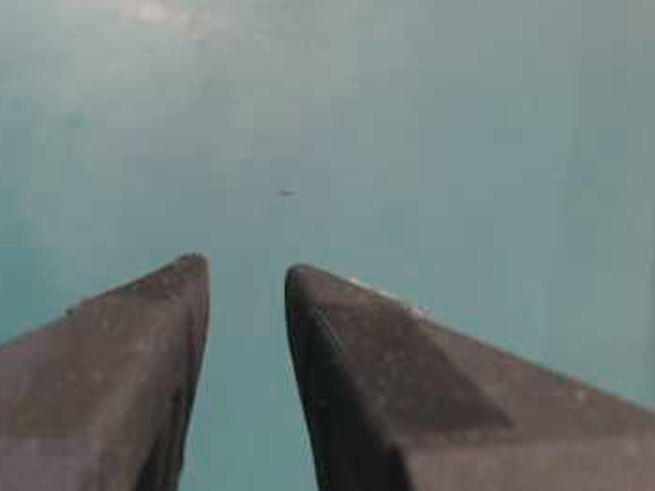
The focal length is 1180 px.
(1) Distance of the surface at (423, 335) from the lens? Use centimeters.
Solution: Around 11 centimeters.
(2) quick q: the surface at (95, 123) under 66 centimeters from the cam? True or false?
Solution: True.
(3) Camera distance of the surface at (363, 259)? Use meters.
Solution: Around 0.30 meters.
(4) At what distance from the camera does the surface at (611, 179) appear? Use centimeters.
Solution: Around 32 centimeters.
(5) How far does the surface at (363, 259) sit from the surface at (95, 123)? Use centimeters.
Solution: Around 8 centimeters.
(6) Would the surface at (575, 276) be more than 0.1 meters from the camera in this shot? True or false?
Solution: True.
